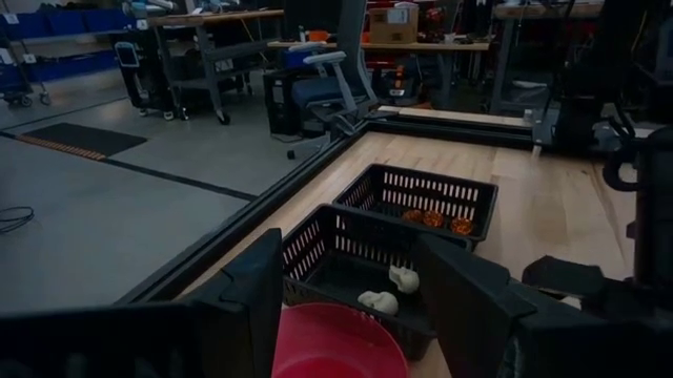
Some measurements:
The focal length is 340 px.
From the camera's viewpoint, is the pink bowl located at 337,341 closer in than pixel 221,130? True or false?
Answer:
True
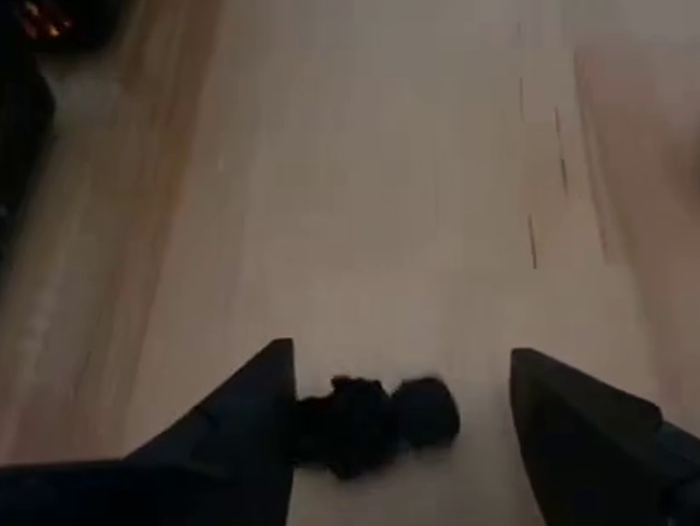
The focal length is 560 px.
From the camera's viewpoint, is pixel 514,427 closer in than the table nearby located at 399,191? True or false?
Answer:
True
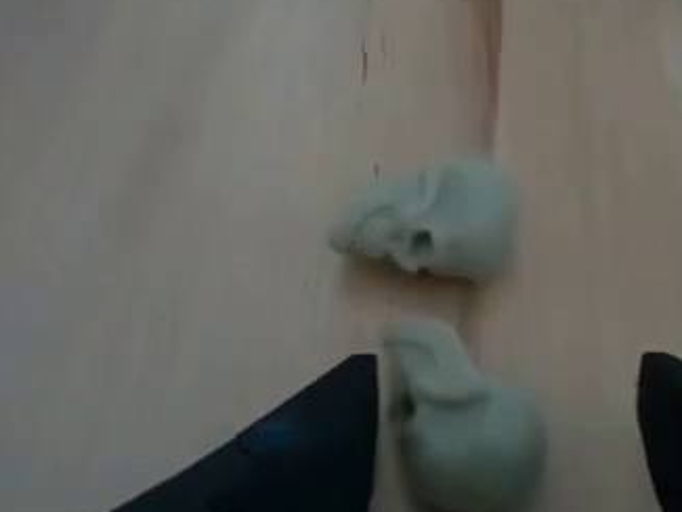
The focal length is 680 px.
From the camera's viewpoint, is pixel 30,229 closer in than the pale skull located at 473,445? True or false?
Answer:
False
